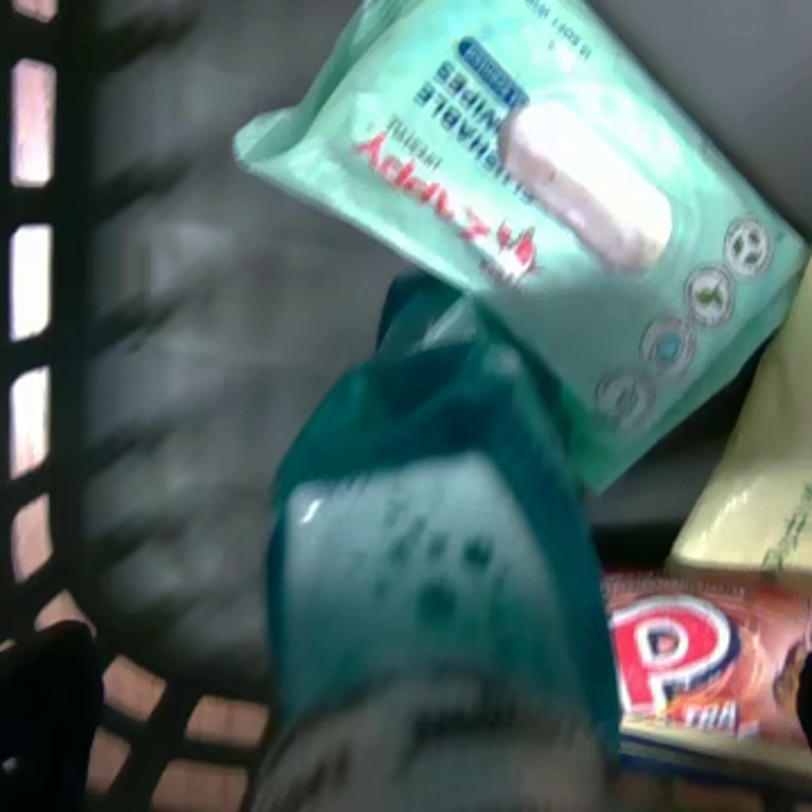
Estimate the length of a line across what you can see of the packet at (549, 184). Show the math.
Real span ≈ 6.1 cm
Endpoints: (456, 285), (646, 80)
Span in pixels = √((646 - 456)² + (285 - 80)²) = 280 px
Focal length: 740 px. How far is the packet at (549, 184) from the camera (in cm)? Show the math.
Depth = focal length · real span / span in pixels = 740 · 6.1 / 280 = 16.1 cm
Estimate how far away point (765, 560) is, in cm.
19.1
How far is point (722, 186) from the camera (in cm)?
16.3
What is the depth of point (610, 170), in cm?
15.8
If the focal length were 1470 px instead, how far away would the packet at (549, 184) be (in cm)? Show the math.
Depth = focal length · real span / span in pixels = 1470 · 6.1 / 280 = 32.0 cm
